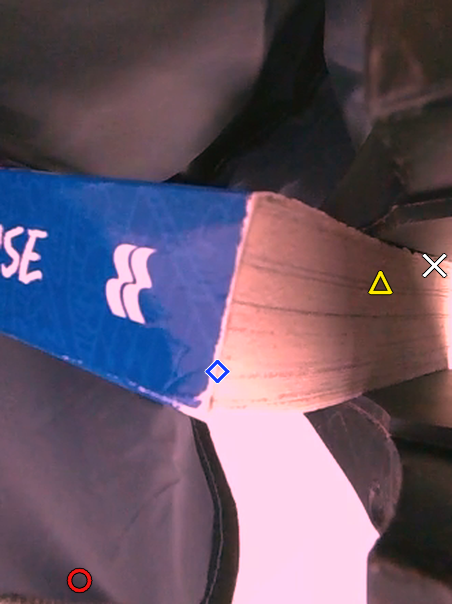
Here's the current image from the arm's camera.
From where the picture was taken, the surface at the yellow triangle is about 0.090 m away.
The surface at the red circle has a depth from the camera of 0.152 m.
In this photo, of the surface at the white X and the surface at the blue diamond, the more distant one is the surface at the white X.
